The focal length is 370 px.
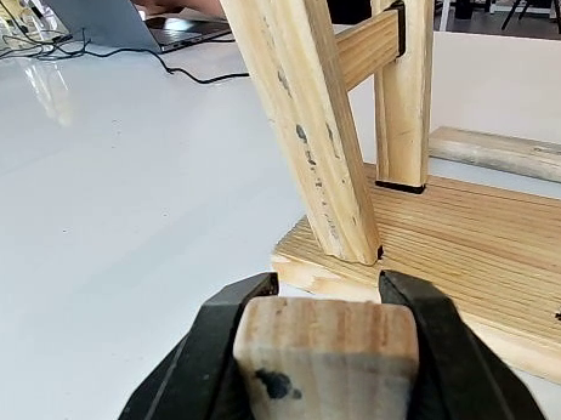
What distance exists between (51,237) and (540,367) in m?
0.323

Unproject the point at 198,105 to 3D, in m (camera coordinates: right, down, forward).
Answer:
(-0.098, -0.126, 0.485)

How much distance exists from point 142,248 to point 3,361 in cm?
10.0

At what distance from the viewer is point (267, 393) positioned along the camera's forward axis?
64 mm

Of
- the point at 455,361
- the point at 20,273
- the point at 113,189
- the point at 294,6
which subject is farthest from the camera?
the point at 113,189

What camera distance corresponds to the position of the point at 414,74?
0.237m

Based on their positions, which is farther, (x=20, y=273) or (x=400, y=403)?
(x=20, y=273)

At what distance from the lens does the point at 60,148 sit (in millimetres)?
415

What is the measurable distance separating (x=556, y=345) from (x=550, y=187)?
0.185m

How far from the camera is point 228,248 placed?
263 mm

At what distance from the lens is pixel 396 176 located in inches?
10.50

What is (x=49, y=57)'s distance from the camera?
73.1 centimetres

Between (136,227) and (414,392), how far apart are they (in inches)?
10.55

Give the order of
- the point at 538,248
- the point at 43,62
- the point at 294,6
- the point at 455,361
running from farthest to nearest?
the point at 43,62
the point at 538,248
the point at 294,6
the point at 455,361

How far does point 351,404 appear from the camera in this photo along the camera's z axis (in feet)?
0.206

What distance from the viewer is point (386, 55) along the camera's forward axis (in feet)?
0.715

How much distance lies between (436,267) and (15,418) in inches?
8.81

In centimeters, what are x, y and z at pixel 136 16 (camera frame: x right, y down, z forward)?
(-22.2, -29.9, 65.4)

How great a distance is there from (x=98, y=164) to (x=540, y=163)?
0.396m

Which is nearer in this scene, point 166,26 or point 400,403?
point 400,403

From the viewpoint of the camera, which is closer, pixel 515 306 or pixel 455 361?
pixel 455 361

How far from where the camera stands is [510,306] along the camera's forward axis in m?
0.167

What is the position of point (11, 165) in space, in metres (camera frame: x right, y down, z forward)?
(-0.256, -0.040, 0.392)
